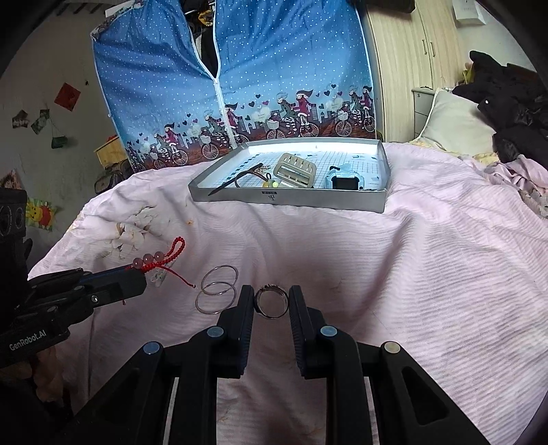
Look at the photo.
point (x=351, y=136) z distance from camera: 97.4 cm
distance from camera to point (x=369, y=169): 35.0 cm
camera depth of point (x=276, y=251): 24.2 cm
